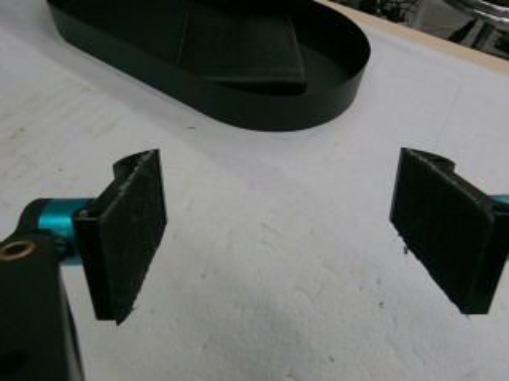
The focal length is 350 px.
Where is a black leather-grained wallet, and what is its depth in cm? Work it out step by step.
Position in the image: (237, 50)
Opposite edges: (179, 52), (299, 55)
Size in the image = sqrt((299 - 179)^2 + (55 - 52)^2) = 120 px
Actual size: about 9.4 cm
Distance from the camera = focal length * actual size / size in the image = 350 * 9.4 / 120 = 27.4 cm
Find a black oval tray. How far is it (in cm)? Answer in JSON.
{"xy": [126, 30], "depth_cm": 31.2}
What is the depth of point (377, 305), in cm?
16.4
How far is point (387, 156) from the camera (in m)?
0.23
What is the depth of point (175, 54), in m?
0.29
